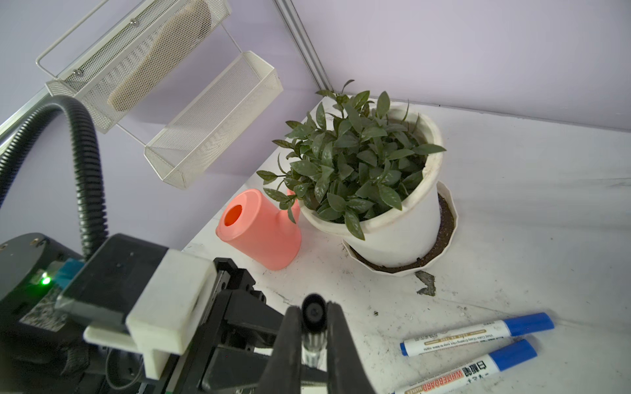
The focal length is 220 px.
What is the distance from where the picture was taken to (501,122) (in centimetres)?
34.2

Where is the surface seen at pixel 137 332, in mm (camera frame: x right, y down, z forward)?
(-65, 49, 82)

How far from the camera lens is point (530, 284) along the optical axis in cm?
22.8

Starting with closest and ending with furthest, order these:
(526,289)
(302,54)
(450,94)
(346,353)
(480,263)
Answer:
(346,353) → (526,289) → (480,263) → (450,94) → (302,54)

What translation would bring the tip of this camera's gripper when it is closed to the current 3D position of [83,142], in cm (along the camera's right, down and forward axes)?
(-9.8, -7.0, 0.2)

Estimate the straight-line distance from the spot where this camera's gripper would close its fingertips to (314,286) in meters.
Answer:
0.275

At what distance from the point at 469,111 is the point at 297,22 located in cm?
48.6

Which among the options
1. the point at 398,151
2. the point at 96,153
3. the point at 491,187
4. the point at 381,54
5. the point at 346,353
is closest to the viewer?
the point at 346,353

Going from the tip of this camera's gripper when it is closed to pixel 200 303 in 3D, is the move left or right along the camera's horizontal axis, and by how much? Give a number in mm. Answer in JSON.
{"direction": "left", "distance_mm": 50}

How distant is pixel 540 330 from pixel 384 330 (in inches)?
5.68

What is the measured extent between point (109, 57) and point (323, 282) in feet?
1.902

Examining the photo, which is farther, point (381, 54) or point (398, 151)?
point (381, 54)

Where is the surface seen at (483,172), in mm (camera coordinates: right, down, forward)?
(244, -25, 314)

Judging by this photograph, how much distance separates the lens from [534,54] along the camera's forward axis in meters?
0.285

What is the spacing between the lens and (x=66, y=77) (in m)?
0.420

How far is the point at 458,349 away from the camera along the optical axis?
22.9 centimetres

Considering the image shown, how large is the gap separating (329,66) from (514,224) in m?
0.578

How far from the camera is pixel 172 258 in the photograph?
0.313 ft

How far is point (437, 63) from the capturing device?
392mm

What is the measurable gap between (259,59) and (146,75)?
22.2 centimetres

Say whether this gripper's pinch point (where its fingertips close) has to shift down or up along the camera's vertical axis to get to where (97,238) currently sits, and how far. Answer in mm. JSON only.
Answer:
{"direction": "up", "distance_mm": 31}

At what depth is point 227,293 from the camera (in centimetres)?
15.8

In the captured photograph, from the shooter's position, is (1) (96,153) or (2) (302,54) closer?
(1) (96,153)

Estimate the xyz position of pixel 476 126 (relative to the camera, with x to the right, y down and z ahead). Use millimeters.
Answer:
(269, -99, 361)

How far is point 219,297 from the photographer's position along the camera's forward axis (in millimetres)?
157

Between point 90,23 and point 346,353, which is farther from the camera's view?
point 90,23

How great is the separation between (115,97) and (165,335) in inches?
17.97
